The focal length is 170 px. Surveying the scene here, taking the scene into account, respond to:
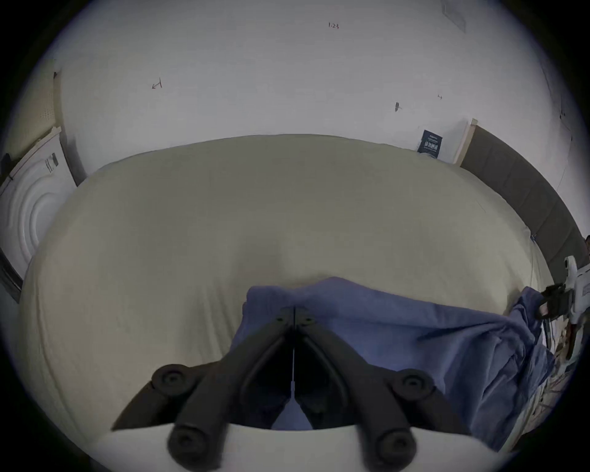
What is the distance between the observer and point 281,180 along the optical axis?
1.046ft

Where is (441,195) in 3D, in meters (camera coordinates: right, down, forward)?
(0.401, -0.113, 0.358)

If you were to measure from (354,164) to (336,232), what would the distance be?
0.267m

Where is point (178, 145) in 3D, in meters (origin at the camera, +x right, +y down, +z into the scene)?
(-0.463, -0.362, 0.531)

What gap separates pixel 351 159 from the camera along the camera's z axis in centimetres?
42.9

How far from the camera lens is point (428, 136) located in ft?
2.106

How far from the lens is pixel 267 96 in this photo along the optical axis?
0.483 meters

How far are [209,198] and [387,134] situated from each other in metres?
0.791

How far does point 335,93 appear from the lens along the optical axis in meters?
0.498

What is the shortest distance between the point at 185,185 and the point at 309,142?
15.52 inches

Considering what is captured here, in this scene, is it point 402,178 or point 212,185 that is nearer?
point 212,185

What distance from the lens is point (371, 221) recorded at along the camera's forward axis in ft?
0.841

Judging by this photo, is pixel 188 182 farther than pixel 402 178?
No

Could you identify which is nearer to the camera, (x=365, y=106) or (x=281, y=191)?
(x=281, y=191)

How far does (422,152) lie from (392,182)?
675 millimetres

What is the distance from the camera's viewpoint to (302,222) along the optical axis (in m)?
0.244

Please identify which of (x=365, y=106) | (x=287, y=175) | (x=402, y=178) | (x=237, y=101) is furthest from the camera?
(x=365, y=106)

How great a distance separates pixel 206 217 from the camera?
9.47 inches

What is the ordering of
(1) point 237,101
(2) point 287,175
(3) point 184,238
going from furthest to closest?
(1) point 237,101 → (2) point 287,175 → (3) point 184,238

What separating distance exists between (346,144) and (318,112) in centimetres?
18.0

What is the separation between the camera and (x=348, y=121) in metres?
0.590

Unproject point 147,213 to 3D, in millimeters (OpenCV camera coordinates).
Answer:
(-268, -42, 240)

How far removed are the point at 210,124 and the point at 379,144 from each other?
0.666m
